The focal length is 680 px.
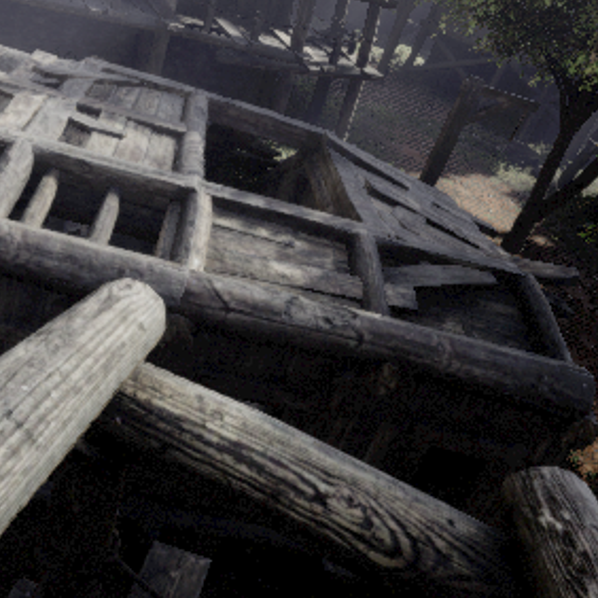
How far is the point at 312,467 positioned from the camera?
334 cm

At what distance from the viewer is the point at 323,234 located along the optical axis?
8731 mm

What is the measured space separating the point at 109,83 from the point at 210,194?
4.35 metres

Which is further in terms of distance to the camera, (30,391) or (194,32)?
(194,32)

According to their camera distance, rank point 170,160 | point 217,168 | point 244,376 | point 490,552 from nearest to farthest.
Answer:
1. point 490,552
2. point 244,376
3. point 170,160
4. point 217,168

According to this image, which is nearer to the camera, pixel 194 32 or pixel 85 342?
pixel 85 342

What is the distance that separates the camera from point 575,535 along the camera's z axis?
2942 mm

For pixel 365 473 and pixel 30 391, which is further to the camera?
pixel 365 473

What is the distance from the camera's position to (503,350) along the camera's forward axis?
7427 mm

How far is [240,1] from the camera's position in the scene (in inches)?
962

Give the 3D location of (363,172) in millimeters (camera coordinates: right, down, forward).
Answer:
(991, -2087, 11484)

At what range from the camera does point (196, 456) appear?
3.26 meters

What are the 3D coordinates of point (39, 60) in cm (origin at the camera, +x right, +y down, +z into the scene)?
(-449, -413, 1113)

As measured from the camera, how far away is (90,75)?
36.0ft

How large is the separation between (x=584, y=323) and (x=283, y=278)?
13.1m

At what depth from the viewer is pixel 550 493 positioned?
10.7 feet

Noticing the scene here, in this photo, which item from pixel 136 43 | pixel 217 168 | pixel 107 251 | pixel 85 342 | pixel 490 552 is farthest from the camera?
pixel 136 43

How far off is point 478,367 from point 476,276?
184 cm

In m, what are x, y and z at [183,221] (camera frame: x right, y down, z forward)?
(-1.39, -0.92, 7.87)

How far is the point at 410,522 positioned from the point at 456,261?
20.1 feet

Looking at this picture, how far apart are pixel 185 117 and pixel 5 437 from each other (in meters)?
9.77

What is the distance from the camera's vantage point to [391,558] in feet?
10.8

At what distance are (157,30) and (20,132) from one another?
37.1 ft
